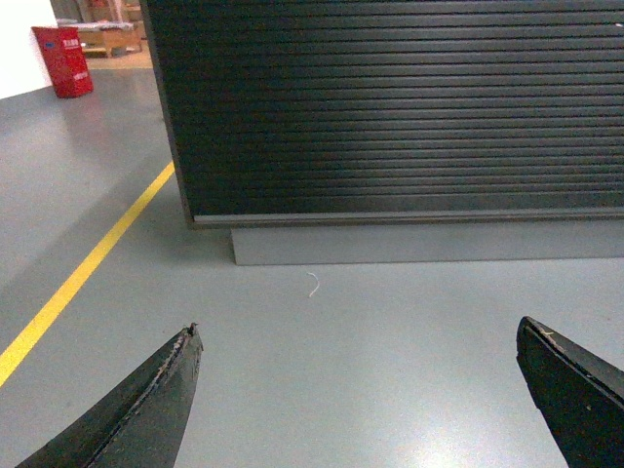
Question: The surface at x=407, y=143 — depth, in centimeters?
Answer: 84.3 cm.

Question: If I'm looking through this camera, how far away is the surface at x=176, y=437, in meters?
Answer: 0.088 m.

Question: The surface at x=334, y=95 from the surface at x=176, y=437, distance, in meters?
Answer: 0.817 m.

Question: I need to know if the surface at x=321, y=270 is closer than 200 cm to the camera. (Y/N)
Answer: Y.

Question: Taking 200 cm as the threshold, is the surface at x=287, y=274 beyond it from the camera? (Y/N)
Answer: N.

